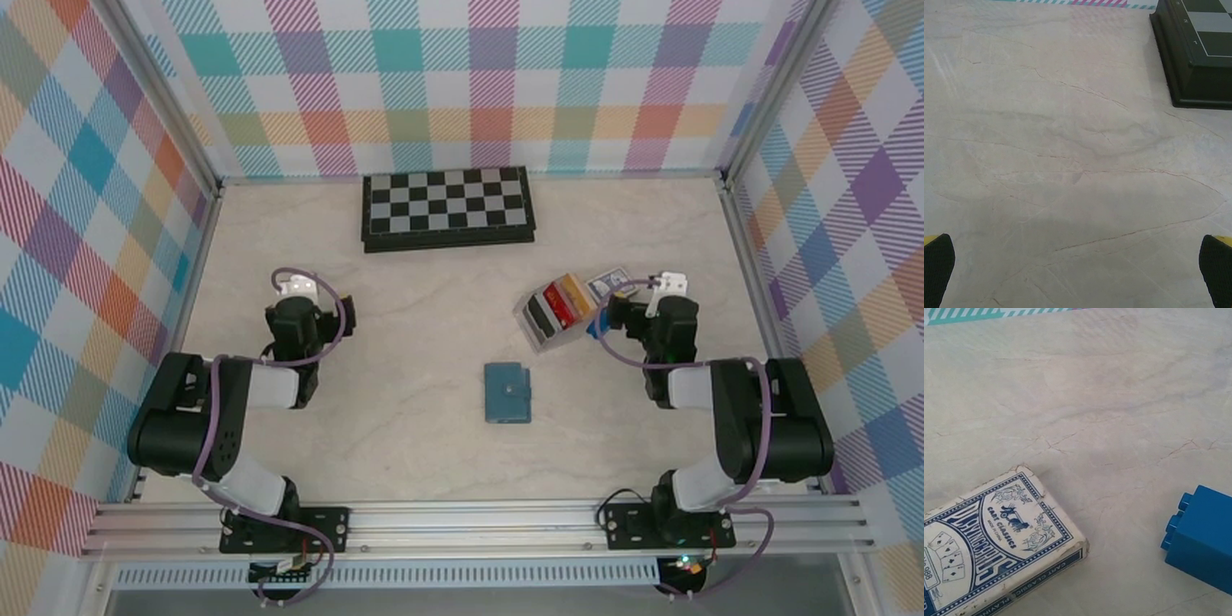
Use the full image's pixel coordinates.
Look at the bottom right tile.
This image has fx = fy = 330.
The blue block at (1220,538) lies at roughly 144 mm from the camera.
To bring the tool in line with the blue block at (1220,538), nudge it right.
